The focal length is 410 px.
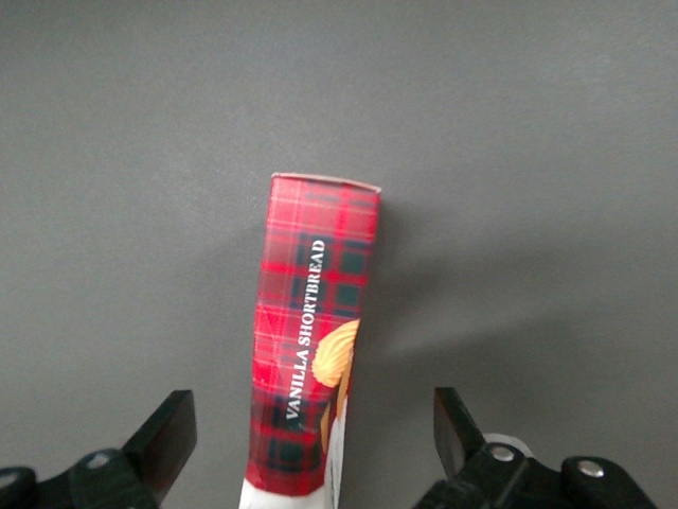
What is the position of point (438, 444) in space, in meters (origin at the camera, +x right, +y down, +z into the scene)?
(0.033, 0.064, 0.142)

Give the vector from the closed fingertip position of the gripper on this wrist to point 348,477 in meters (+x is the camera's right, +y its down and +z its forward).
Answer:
(0.016, 0.090, 0.104)

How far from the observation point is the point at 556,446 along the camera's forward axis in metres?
0.260

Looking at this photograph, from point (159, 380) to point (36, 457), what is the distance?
0.101 m

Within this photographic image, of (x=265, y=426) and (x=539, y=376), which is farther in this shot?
(x=539, y=376)

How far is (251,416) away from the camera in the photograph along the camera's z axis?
0.159 meters

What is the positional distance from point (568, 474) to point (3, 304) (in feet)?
1.046

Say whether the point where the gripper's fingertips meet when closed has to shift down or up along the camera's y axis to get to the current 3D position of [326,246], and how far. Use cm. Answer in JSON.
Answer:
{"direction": "up", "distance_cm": 5.7}

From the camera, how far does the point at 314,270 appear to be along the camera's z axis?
0.150 metres

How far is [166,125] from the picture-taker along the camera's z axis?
24.8 centimetres

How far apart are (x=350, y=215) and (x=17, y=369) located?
26.0cm

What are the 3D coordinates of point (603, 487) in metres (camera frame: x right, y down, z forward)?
(0.057, 0.049, 0.089)

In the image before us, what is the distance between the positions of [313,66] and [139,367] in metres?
0.217

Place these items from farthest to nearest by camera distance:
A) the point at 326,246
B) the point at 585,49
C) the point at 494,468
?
the point at 585,49, the point at 326,246, the point at 494,468

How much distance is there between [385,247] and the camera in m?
0.251

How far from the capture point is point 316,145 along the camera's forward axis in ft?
0.808

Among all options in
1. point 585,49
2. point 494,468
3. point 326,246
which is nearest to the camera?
point 494,468

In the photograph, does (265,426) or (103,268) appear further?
(103,268)

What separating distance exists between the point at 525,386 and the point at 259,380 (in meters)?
0.182

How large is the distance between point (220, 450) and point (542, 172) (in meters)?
0.267

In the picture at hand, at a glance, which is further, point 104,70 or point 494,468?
point 104,70

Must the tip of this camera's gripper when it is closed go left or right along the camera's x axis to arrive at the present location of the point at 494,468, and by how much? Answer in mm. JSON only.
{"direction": "right", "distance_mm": 49}

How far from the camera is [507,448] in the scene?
10.3 cm

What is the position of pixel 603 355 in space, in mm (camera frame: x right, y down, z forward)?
(162, 59, 253)

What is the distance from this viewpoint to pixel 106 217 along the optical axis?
10.04 inches

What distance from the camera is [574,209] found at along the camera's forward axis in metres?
0.245

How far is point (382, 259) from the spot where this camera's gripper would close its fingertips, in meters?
0.110
